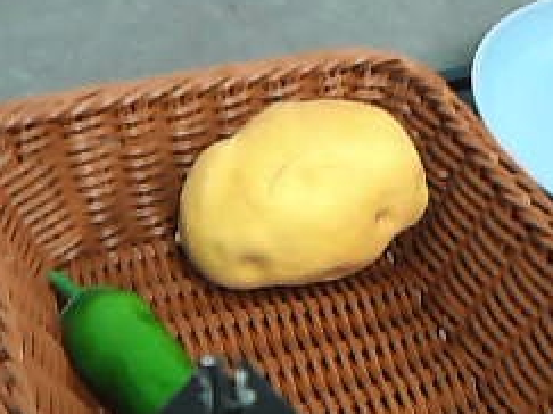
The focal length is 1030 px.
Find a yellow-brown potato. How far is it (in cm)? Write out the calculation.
Location: (296, 199)
Edges: (181, 203), (424, 180)
Apparent span = sqrt((424 - 181)^2 + (203 - 180)^2) = 244 px
Real span: about 8.7 cm
Distance = focal length * real span / apparent span = 1030 * 8.7 / 244 = 36.7 cm
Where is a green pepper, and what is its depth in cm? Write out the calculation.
Location: (135, 367)
Edges: (76, 366), (148, 307)
Apparent span = sqrt((148 - 76)^2 + (366 - 307)^2) = 93 px
Real span: about 3.0 cm
Distance = focal length * real span / apparent span = 1030 * 3.0 / 93 = 33.2 cm
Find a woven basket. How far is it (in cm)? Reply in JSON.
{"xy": [485, 374], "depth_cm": 35.4}
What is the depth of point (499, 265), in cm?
36.0
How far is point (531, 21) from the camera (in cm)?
51.2
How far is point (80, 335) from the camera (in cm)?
33.1
